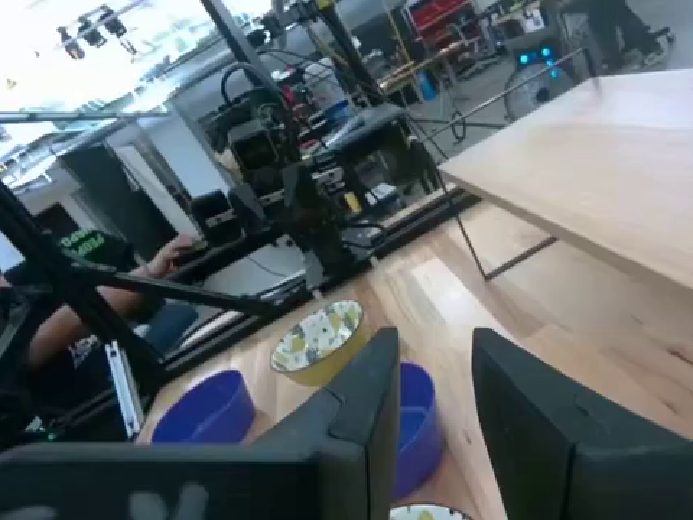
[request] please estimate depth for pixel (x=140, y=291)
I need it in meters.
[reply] 0.737 meters.
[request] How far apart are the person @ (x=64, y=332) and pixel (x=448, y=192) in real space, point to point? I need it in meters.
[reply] Estimated: 0.685 meters.
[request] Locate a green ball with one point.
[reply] I don't see any green ball in this image.
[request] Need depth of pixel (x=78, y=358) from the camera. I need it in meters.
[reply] Roughly 0.834 meters.
